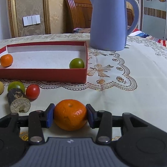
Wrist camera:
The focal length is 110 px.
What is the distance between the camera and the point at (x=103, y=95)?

About 0.21 metres

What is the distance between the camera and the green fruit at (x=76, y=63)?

About 0.25 metres

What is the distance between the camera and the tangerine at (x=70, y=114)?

About 0.12 metres

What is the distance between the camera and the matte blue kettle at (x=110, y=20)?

About 0.36 metres

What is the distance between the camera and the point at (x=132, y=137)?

About 0.06 metres

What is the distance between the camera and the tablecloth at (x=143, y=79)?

About 0.26 metres

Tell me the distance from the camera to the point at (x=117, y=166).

About 0.04 metres

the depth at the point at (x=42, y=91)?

About 0.21 metres

